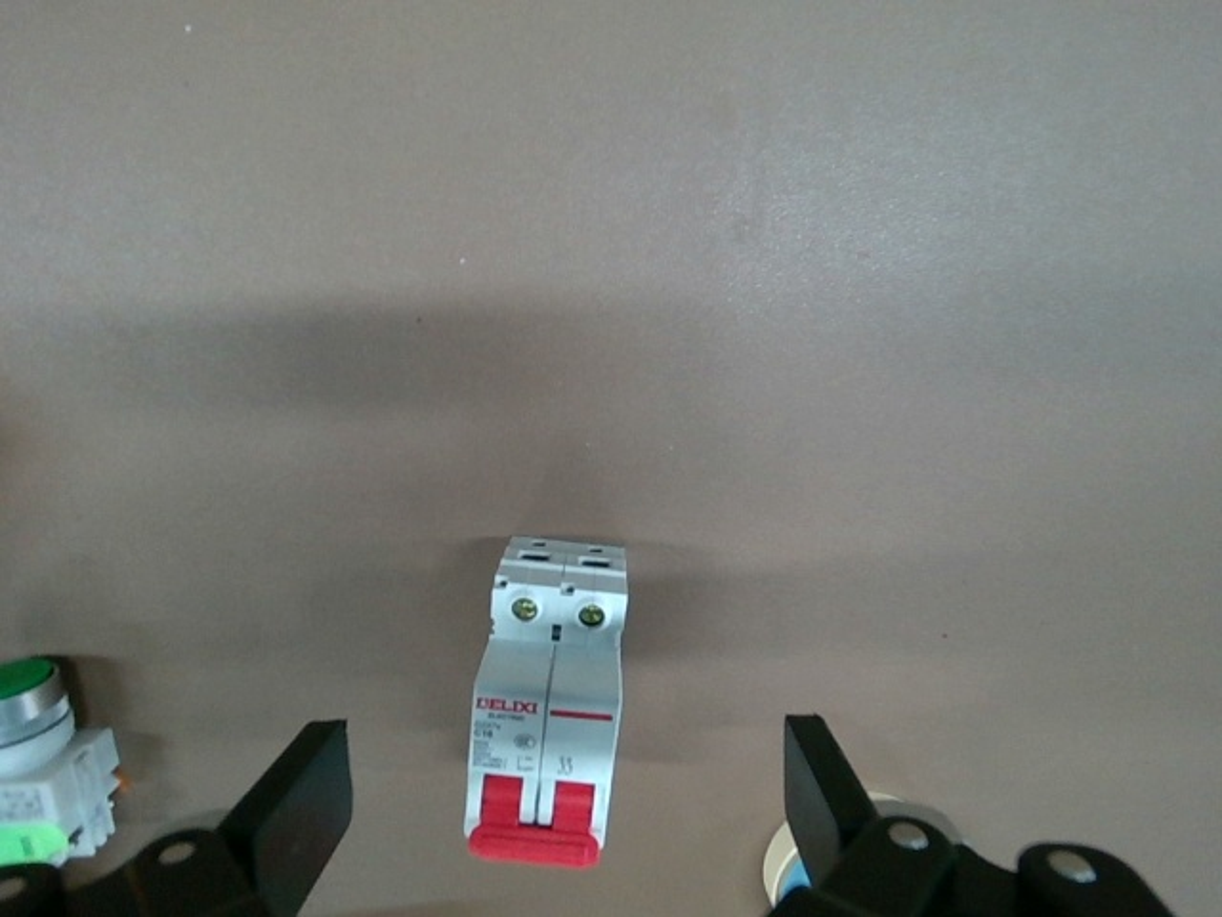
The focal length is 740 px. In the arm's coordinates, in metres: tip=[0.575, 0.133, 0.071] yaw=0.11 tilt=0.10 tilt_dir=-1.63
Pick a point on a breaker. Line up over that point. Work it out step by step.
Breaker: at (548, 682)
Spot straight below the gripper: (571, 688)
Offset right in the image ≈ -0.006 m
Offset up in the image ≈ 0.000 m
Image right, in the arm's axes = (cos(yaw), sin(yaw)) = (cos(0.11), sin(0.11)) = (0.994, 0.110)
Image up, in the arm's axes = (-sin(yaw), cos(yaw)) = (-0.110, 0.994)
Move = offset right × image right + offset up × image up = -0.006 × (0.994, 0.110) + 0.000 × (-0.110, 0.994) = (-0.006, -0.001) m
Target = tip + move = (0.575, 0.133) + (-0.006, -0.001) = (0.569, 0.132) m
Distance to move = √((-0.006)² + (-0.001)²) = 0.006 m
Lined up before the move (within 0.02 m)? 0.006 < 0.02, so yes
